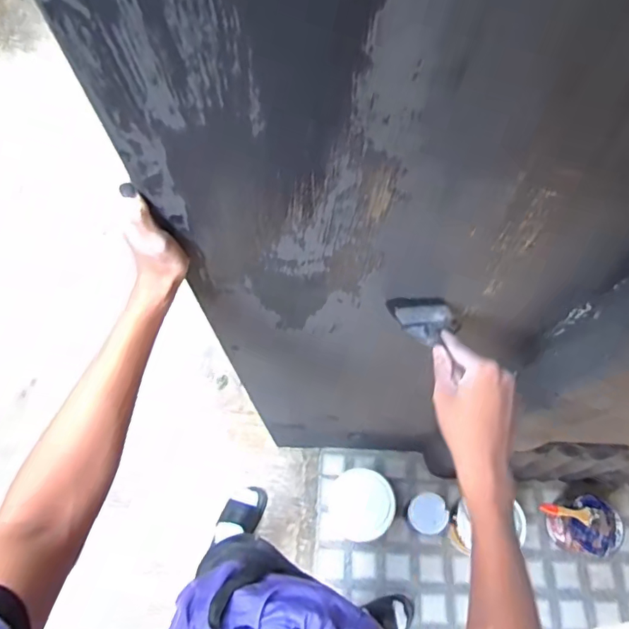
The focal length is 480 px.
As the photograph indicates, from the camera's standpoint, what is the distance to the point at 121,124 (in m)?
0.35

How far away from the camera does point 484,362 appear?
455 mm

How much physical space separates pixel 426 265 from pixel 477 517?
0.841 feet

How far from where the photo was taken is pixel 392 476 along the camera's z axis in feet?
5.26

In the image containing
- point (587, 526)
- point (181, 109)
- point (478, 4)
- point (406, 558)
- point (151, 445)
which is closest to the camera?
point (478, 4)

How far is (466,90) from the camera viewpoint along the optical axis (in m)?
0.31

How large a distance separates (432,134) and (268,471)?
1456mm

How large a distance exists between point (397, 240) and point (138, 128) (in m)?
0.26

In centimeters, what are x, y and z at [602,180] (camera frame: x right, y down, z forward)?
(24.0, -11.2, 38.8)

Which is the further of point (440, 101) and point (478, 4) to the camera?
point (440, 101)

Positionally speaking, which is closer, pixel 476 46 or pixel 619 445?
pixel 476 46

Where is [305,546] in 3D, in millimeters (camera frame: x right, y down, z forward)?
(-26, 709, 1498)

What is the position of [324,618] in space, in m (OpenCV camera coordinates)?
(0.012, 0.332, 0.536)

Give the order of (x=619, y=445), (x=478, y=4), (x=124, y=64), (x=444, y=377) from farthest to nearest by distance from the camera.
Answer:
(x=619, y=445) > (x=444, y=377) > (x=124, y=64) > (x=478, y=4)

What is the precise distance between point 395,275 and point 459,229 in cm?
11.3

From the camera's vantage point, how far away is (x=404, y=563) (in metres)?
1.48

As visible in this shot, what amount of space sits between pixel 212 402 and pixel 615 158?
1533 mm

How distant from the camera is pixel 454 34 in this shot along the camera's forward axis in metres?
0.27

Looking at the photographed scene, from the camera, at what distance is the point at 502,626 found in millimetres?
397

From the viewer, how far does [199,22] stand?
0.27 metres

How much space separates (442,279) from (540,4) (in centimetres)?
34.5

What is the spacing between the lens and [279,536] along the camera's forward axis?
152.5cm
